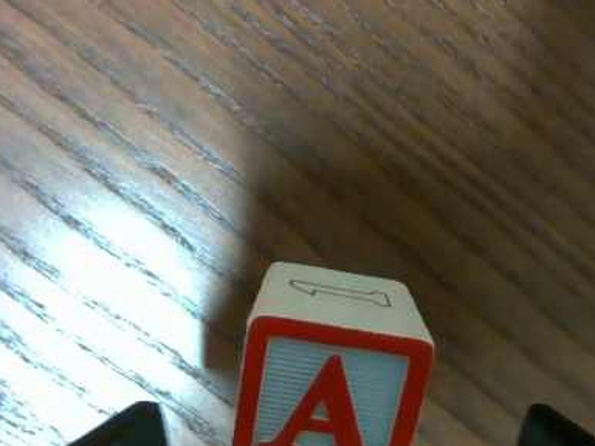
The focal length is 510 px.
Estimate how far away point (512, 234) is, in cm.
10.7
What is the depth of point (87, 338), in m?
0.110
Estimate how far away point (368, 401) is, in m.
0.082
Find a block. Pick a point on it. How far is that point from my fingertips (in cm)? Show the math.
Where the fingertips would meet: pixel (331, 429), depth: about 9.5 cm
Block: pixel (338, 350), depth: about 8.0 cm
Forward = object depth - fingertip depth = 8.0 - 9.5 = -1.5 cm
Right of the fingertips: about 0.1 cm
Down from the fingertips: about -1.8 cm
Total distance = sqrt(forward^2 + right^2 + down^2) = sqrt((-1.5)^2 + 0.1^2 + (-1.8)^2) = 2.3 cm
